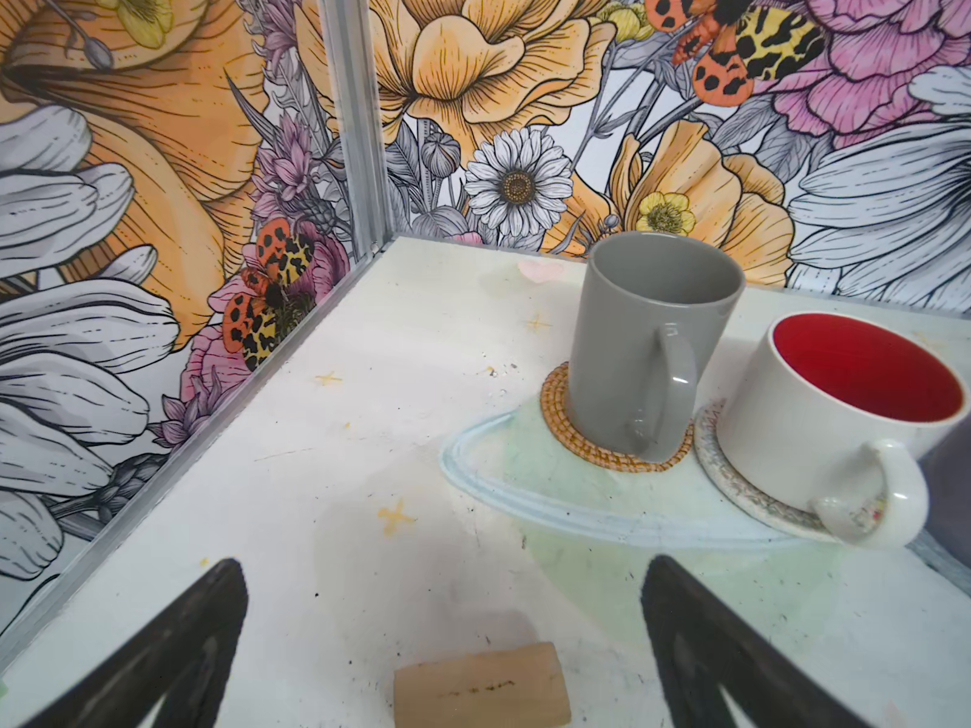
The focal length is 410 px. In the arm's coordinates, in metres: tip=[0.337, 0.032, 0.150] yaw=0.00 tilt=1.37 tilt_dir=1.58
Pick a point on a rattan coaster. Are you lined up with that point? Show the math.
Rattan coaster: at (576, 443)
Where the gripper would land if lowered straight down: (450, 720)
Offset right in the image ≈ 0.089 m
Offset up in the image ≈ 0.141 m
Image right, in the arm's axes = (cos(yaw), sin(yaw)) = (cos(0.00), sin(0.00)) = (1.000, 0.000)
Image up, in the arm's axes = (-sin(yaw), cos(yaw)) = (0.000, 1.000)
Move = offset right * image right + offset up * image up = 0.089 * (1.000, 0.000) + 0.141 * (0.000, 1.000) = (0.089, 0.141) m
Target = tip + move = (0.337, 0.032) + (0.089, 0.141) = (0.426, 0.173) m
Length of the move = sqrt(0.089^2 + 0.141^2) = 0.167 m
Lined up (within 0.02 m)? 0.167 >= 0.02, so no
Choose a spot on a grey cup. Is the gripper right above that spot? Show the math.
Grey cup: at (661, 284)
Where the gripper would land if lowered straight down: (450, 720)
Offset right in the image ≈ 0.141 m
Offset up in the image ≈ 0.188 m
Image right, in the arm's axes = (cos(yaw), sin(yaw)) = (cos(0.00), sin(0.00)) = (1.000, 0.000)
Image up, in the arm's axes = (-sin(yaw), cos(yaw)) = (0.000, 1.000)
Move = offset right * image right + offset up * image up = 0.141 * (1.000, 0.000) + 0.188 * (0.000, 1.000) = (0.141, 0.188) m
Target = tip + move = (0.337, 0.032) + (0.141, 0.188) = (0.478, 0.220) m
Length of the move = sqrt(0.141^2 + 0.188^2) = 0.235 m
Lined up (within 0.02 m)? 0.235 >= 0.02, so no
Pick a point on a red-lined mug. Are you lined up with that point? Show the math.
Red-lined mug: at (896, 400)
Where the gripper would land if lowered straight down: (450, 720)
Offset right in the image ≈ 0.250 m
Offset up in the image ≈ 0.117 m
Image right, in the arm's axes = (cos(yaw), sin(yaw)) = (cos(0.00), sin(0.00)) = (1.000, 0.000)
Image up, in the arm's axes = (-sin(yaw), cos(yaw)) = (0.000, 1.000)
Move = offset right * image right + offset up * image up = 0.250 * (1.000, 0.000) + 0.117 * (0.000, 1.000) = (0.250, 0.117) m
Target = tip + move = (0.337, 0.032) + (0.250, 0.117) = (0.587, 0.149) m
Length of the move = sqrt(0.250^2 + 0.117^2) = 0.276 m
Lined up (within 0.02 m)? 0.276 >= 0.02, so no
